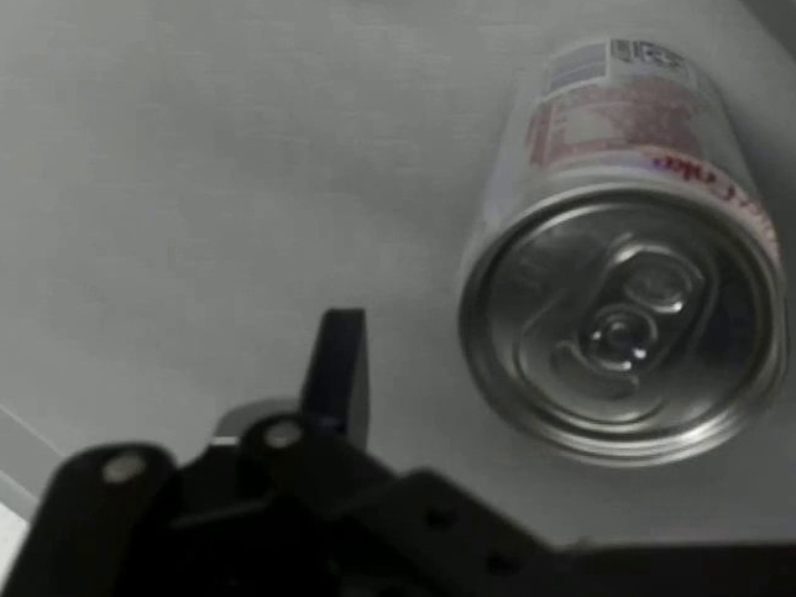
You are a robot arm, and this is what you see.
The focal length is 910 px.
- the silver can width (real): 47 millimeters
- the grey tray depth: 245 millimeters
